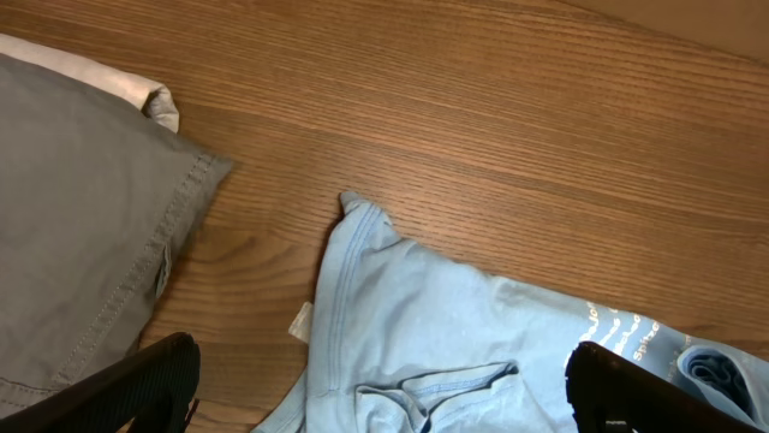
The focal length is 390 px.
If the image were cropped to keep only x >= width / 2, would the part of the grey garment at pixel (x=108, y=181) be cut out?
yes

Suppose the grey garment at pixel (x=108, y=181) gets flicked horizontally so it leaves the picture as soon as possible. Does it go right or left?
left

